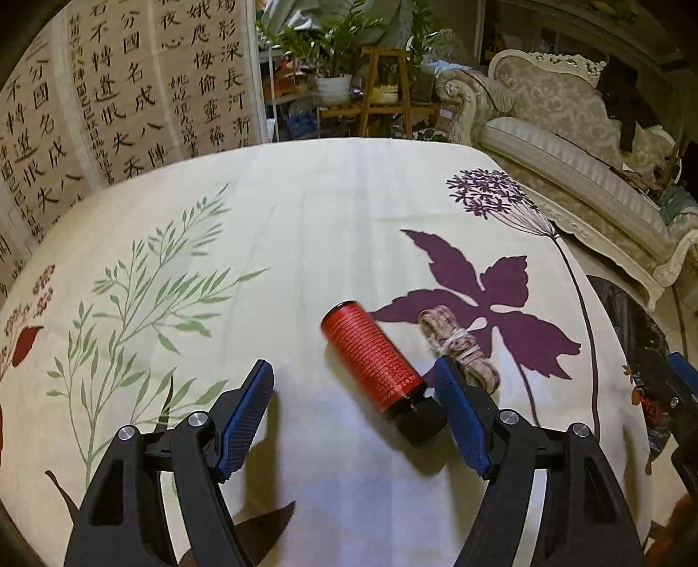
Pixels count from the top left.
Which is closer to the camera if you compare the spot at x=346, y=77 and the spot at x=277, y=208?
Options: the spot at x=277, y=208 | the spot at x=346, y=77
the spot at x=277, y=208
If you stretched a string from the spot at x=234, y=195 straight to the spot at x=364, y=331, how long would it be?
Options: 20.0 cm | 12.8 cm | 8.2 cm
20.0 cm
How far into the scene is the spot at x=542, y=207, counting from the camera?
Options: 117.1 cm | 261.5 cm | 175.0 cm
117.1 cm
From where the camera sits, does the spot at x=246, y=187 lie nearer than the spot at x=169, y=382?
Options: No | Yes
No
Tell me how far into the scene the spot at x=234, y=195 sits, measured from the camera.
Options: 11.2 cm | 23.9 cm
23.9 cm
